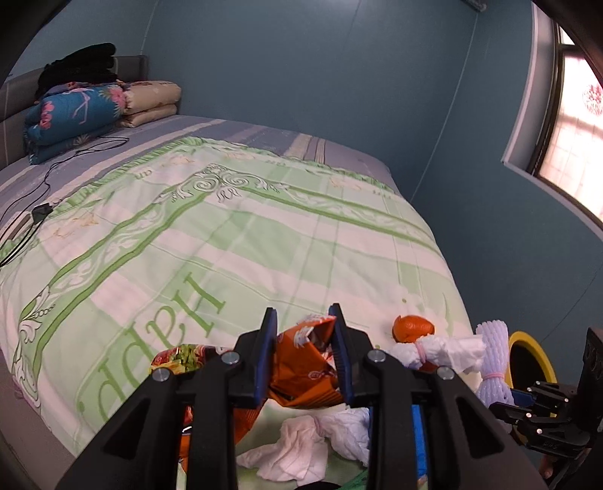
Input: How far is the point at (x=277, y=444) from where the picture was taken, in inches?
Output: 5.6 inches
Input: How far from the camera would you say the point at (x=414, y=291) is, in inches?
Output: 14.5 inches
Input: The point at (x=355, y=192) — depth, in inches?
Output: 25.1 inches
